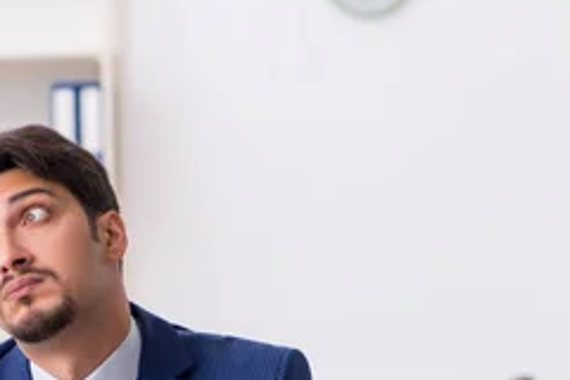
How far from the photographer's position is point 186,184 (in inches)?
273

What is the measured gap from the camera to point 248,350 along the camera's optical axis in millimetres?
2662

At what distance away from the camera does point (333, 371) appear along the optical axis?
6.95 metres

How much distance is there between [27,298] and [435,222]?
14.7ft

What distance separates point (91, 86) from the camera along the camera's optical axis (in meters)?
6.70

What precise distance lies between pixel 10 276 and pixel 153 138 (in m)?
4.46

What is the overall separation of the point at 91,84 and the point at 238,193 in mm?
596

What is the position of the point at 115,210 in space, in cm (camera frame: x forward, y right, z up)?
(265, -20, -2)

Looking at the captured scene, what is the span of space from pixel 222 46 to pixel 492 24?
0.85m

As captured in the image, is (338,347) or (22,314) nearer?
(22,314)

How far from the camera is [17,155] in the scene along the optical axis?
2534mm

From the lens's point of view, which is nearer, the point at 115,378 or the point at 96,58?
the point at 115,378

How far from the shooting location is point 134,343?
2.65 m

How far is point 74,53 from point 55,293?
14.0ft

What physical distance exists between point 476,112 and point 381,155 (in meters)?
0.32

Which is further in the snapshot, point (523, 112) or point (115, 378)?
point (523, 112)

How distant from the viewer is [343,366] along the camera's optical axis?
6942 mm

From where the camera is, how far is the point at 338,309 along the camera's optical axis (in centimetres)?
695

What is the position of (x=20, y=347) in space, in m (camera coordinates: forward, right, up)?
(2.67, -0.32, -0.19)

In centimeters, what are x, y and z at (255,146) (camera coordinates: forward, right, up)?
(695, -9, 14)

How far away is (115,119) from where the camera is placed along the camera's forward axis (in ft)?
22.7
